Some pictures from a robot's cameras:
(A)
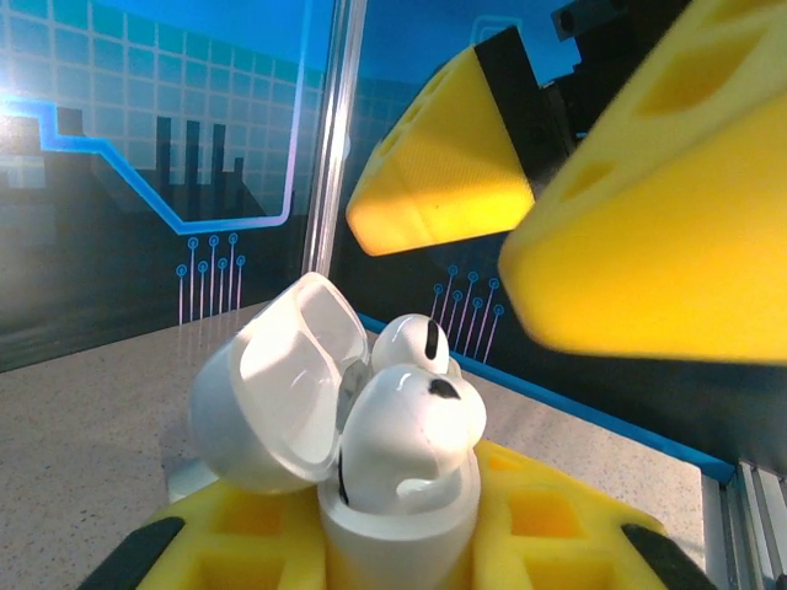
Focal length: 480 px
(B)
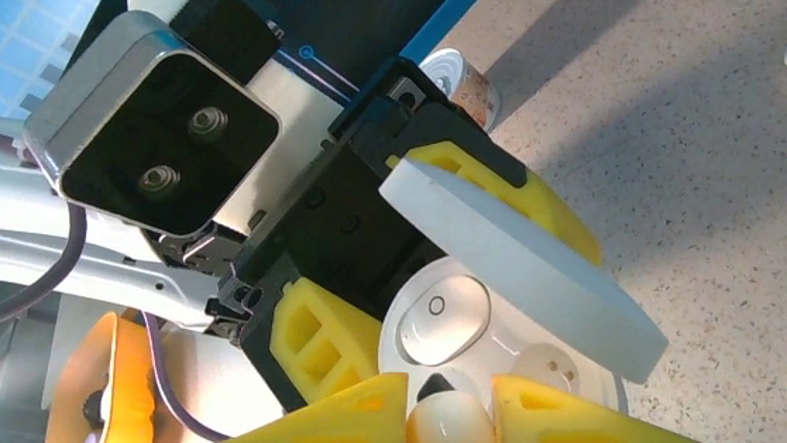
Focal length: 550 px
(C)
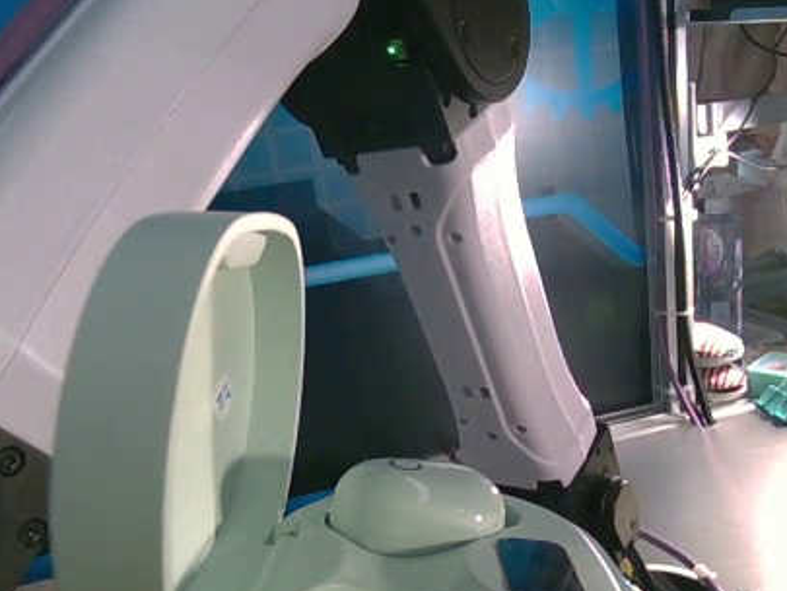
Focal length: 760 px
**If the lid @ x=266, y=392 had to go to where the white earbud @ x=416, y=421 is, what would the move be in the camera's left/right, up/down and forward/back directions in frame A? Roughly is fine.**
right 0.02 m, then down 0.00 m, then forward 0.00 m

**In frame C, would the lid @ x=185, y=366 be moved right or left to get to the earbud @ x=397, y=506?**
right

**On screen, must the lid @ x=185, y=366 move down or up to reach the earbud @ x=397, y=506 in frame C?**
down

